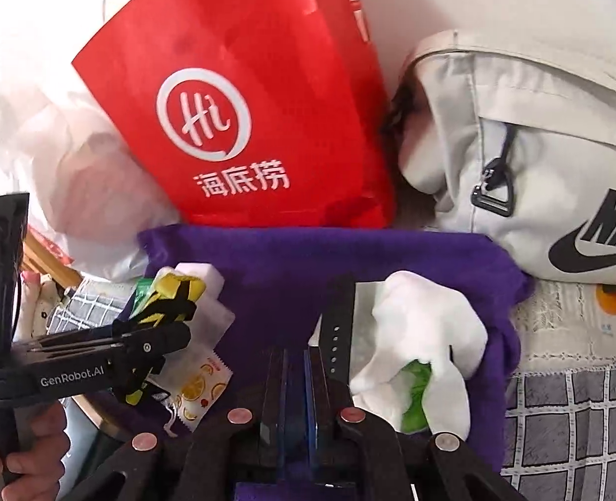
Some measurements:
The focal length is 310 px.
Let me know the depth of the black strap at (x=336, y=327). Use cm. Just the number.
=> 17.3
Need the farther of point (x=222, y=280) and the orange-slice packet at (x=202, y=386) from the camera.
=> point (x=222, y=280)
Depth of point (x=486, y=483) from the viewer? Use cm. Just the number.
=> 4.5
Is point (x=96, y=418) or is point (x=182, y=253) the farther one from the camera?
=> point (x=182, y=253)
